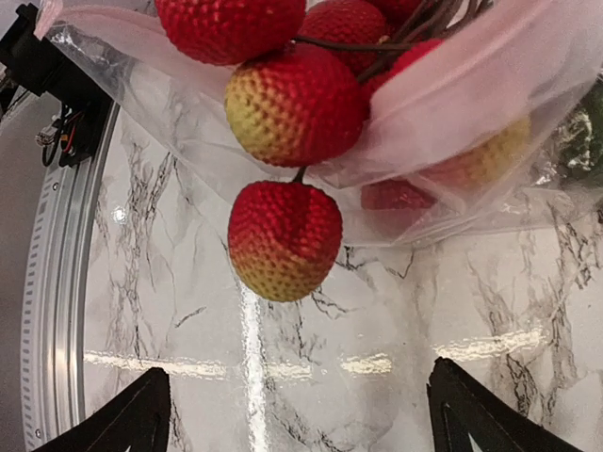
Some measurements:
I want the one farther from the camera, the spot at 245,431 or the spot at 310,49.
A) the spot at 310,49 B) the spot at 245,431
Answer: B
Need to know the nearer one: the spot at 545,342 or the spot at 271,286.
A) the spot at 271,286 B) the spot at 545,342
Answer: A
I'd like the distance from the camera to the spot at 226,366.
A) 18 centimeters B) 35 centimeters C) 70 centimeters D) 139 centimeters
Answer: A
Between the spot at 54,190 and the spot at 197,176, which is further from where the shot was taken?
A) the spot at 197,176 B) the spot at 54,190
Answer: B
Estimate, in the real 3D scene, the distance from the spot at 310,49 to the spot at 226,366.
A) 17 centimeters B) 36 centimeters C) 8 centimeters D) 75 centimeters
Answer: A
